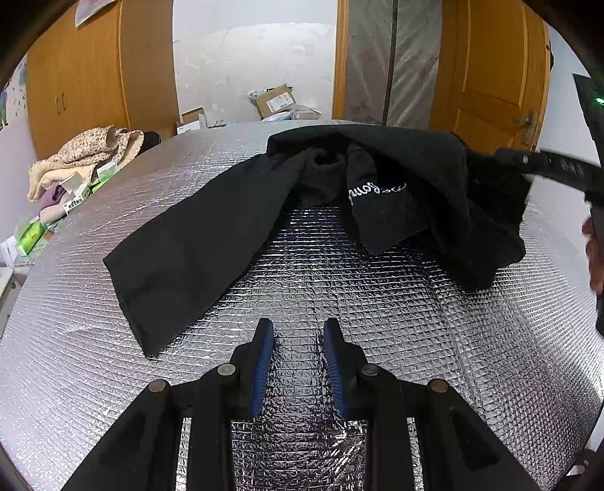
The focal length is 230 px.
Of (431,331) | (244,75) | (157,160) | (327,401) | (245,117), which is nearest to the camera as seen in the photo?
(327,401)

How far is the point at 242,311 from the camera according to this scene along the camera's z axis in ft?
0.46

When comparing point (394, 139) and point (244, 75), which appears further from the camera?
point (244, 75)

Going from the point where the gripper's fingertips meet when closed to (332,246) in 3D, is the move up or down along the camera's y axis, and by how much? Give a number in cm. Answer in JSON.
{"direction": "up", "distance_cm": 4.8}

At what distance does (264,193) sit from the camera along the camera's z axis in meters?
0.19

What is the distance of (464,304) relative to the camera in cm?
14.1

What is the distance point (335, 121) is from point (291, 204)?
41.7 cm

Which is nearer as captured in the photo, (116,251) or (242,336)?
(242,336)

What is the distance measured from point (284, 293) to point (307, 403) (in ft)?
0.23

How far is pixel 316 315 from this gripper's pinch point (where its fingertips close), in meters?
0.01

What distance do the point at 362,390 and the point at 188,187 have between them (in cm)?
26.4

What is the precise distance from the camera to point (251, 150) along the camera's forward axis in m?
0.32

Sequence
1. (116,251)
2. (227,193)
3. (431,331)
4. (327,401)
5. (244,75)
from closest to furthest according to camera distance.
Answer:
(327,401)
(431,331)
(116,251)
(227,193)
(244,75)

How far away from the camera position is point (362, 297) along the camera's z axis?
0.15m

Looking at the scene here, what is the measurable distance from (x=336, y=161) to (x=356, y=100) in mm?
1595

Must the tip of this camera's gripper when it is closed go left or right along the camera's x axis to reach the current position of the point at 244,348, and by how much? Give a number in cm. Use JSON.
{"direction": "left", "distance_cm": 2.3}

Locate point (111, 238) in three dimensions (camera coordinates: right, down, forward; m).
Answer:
(-0.194, -0.027, 0.180)

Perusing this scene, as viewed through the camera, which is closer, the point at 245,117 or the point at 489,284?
the point at 489,284

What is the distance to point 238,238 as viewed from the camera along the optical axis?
167 mm

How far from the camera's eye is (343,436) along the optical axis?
0.304ft

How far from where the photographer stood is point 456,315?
0.14 metres

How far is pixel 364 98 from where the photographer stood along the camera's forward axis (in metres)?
1.28

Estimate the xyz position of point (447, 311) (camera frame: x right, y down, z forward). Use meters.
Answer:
(0.105, 0.034, 0.138)

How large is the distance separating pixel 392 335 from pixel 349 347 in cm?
5.2

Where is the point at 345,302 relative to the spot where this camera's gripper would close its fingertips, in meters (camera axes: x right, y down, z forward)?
(0.030, -0.010, 0.017)

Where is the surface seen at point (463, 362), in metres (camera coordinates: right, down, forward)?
(0.105, 0.063, 0.110)

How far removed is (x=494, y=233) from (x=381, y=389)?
141 mm
